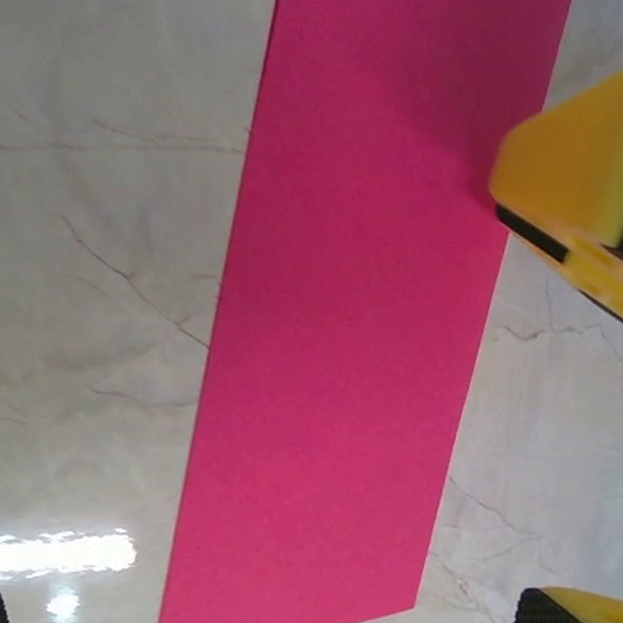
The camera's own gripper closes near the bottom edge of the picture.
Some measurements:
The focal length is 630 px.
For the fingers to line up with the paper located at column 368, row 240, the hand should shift 27 millimetres right.
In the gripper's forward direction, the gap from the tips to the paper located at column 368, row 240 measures 85 millimetres.
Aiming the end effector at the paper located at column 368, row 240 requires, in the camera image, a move up.
